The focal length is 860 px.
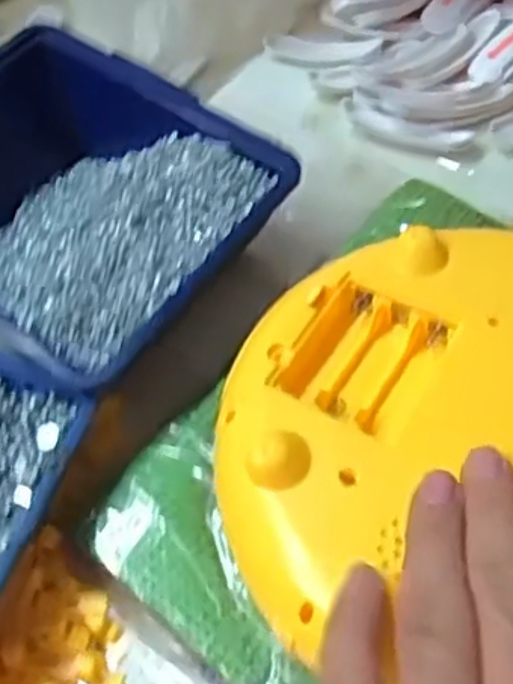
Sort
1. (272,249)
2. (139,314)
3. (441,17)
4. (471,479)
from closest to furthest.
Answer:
(471,479) < (139,314) < (272,249) < (441,17)

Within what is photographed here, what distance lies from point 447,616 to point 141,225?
202mm

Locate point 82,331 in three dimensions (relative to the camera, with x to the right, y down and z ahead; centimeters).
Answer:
(-6.8, -0.5, 33.4)

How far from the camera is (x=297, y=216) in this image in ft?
1.397

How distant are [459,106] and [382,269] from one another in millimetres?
166

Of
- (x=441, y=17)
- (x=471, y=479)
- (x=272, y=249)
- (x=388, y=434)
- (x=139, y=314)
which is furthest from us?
(x=441, y=17)

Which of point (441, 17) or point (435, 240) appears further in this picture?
point (441, 17)

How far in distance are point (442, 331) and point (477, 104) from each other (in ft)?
0.609

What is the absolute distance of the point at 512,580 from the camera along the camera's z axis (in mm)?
226

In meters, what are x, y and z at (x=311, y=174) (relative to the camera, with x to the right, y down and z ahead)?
(0.029, -0.088, 0.443)

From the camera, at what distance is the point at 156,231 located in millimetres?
356

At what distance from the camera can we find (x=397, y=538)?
267 millimetres

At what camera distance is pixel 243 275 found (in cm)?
40.1

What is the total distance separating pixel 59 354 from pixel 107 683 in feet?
0.375

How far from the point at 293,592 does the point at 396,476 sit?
0.155 feet

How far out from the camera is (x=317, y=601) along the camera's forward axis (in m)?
0.262

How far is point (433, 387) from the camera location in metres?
0.308

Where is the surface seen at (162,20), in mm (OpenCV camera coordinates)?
(-54, -183, 469)

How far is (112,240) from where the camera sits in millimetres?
353

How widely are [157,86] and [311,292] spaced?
5.42 inches

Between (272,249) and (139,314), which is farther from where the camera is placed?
(272,249)

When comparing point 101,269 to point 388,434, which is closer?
point 388,434

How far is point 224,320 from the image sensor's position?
39.0 cm
